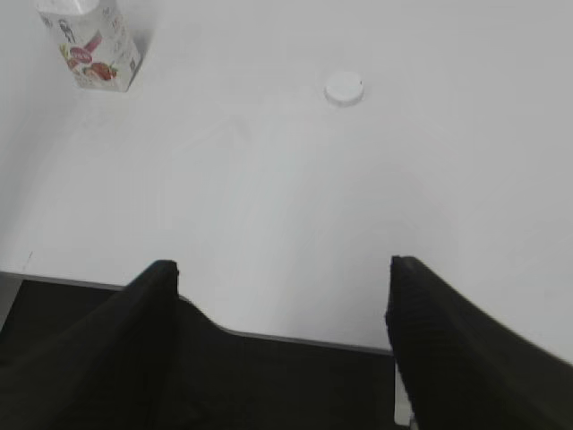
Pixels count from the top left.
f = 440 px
(1) How far must you still advance to be level with the cap at x=344, y=90? [cm] Leave out the unit.
Solution: 34.9
(2) To center the gripper on the bottle at x=90, y=38, go left or right?
Solution: left
(3) Robot, how far forward along the tool axis is the bottle at x=90, y=38 from your fingertips? [cm] Leave out the unit.
Solution: 33.9
